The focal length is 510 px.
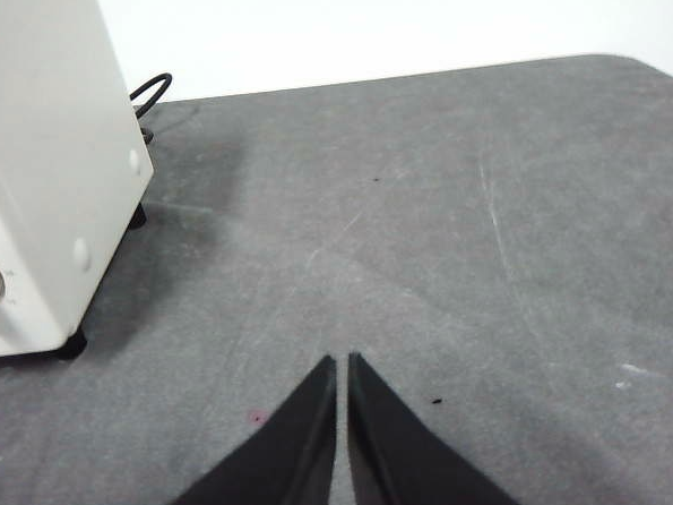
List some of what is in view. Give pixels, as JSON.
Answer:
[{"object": "black cable", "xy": [167, 82]}]

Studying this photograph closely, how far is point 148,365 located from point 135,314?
0.048 metres

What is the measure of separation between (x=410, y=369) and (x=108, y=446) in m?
0.150

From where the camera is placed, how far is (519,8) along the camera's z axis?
24.71 inches

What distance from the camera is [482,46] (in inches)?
25.70

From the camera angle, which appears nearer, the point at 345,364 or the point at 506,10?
the point at 345,364

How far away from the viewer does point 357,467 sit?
0.336 ft

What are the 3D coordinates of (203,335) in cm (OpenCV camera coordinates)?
(-7.8, 4.9, 29.8)

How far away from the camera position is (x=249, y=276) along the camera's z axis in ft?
1.118

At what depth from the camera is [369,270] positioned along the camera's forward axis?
335 mm

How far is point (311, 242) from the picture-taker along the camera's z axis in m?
0.368

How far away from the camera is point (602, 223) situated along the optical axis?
0.354 meters

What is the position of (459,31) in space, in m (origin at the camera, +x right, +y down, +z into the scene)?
(0.155, -0.278, 0.640)

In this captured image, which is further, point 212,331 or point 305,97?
point 305,97

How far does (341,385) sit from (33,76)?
0.705ft

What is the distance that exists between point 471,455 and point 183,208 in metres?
0.303

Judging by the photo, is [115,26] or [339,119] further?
[115,26]

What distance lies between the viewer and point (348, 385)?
10.9 centimetres
